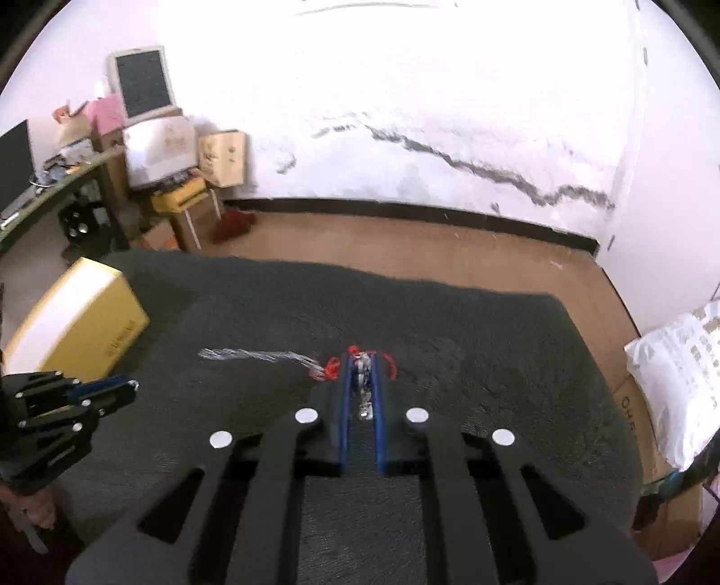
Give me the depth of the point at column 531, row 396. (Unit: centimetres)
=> 26.0 cm
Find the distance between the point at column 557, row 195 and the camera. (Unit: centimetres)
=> 119.7 cm
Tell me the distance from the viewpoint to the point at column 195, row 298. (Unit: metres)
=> 0.402 m
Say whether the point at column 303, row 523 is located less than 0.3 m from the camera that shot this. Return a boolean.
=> True
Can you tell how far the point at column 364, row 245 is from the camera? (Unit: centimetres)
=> 135.1 cm
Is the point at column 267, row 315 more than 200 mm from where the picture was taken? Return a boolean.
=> True
